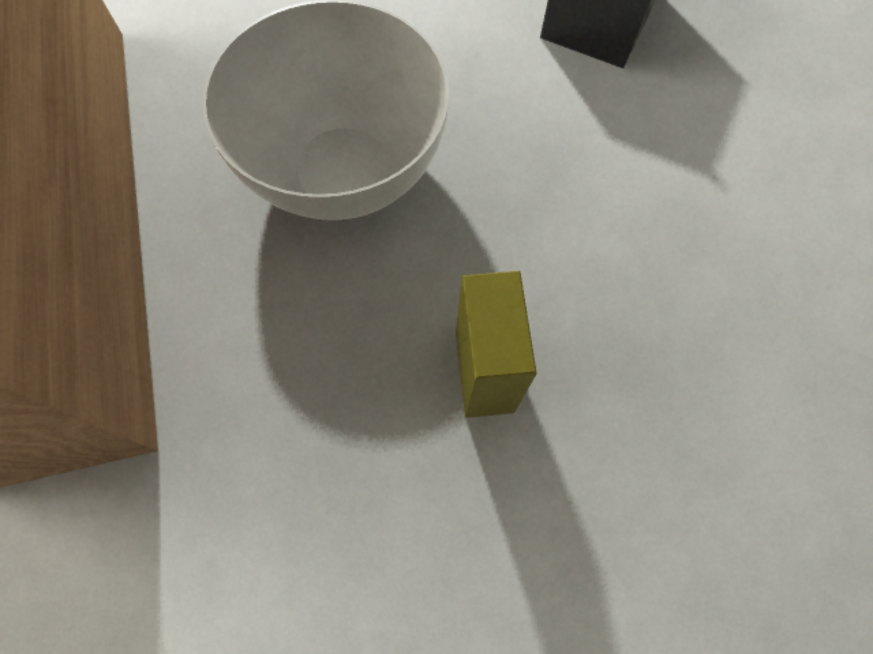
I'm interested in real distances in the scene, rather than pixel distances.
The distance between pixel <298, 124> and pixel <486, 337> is 17.6 cm.
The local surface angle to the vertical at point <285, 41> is 13°.
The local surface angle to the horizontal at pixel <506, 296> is 0°.
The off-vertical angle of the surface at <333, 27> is 10°.
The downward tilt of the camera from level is 69°.
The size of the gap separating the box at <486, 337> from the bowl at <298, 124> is 5.6 cm.
